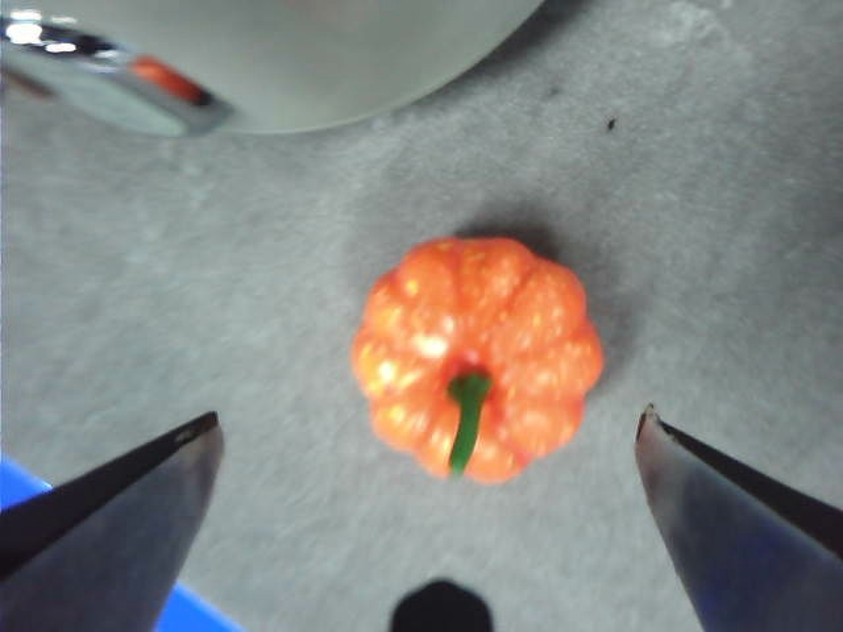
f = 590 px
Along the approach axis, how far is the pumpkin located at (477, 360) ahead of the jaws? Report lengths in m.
0.049
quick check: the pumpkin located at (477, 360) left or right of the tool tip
right
